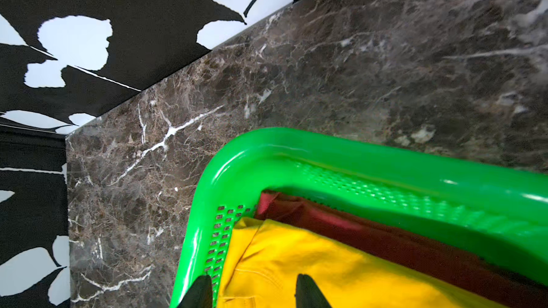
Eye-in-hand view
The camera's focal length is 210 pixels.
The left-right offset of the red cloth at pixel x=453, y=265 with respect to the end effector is 14.4 cm right.
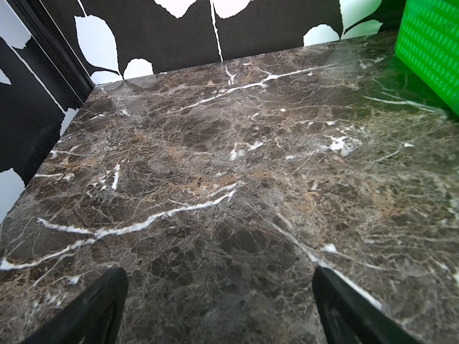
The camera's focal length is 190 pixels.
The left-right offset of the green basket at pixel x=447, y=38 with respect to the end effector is 24.2 cm right.
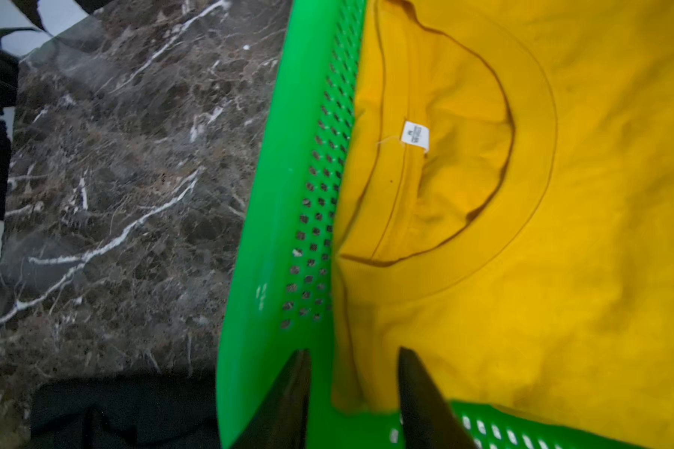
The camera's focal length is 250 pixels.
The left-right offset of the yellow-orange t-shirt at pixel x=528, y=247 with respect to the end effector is 9.1 cm right.
